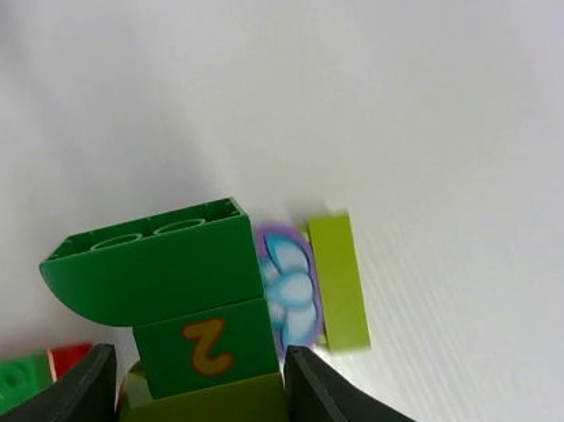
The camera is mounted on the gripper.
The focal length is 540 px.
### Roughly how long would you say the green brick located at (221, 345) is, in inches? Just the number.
1.2

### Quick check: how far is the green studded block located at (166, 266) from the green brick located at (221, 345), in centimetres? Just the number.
2.2

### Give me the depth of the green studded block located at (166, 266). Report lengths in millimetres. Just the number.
118

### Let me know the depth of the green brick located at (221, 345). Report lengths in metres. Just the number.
0.124

